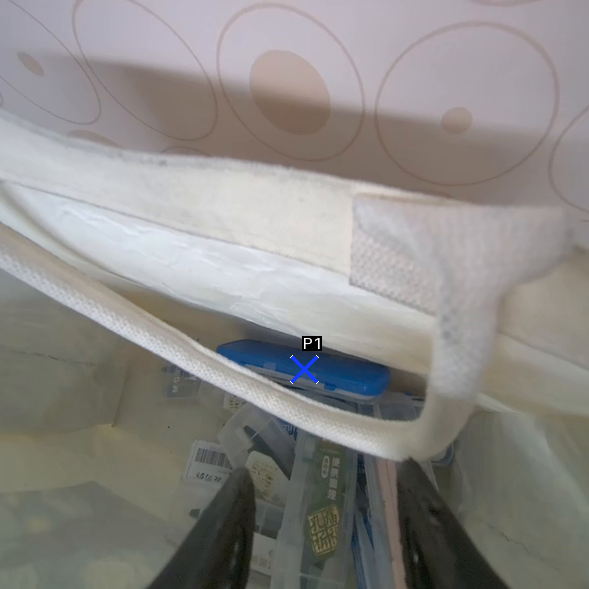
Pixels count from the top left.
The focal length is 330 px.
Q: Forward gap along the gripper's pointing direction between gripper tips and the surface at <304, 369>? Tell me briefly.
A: Estimated 15.3 centimetres.
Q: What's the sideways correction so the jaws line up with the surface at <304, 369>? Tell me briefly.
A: Roughly 1.8 centimetres left for the surface at <304, 369>.
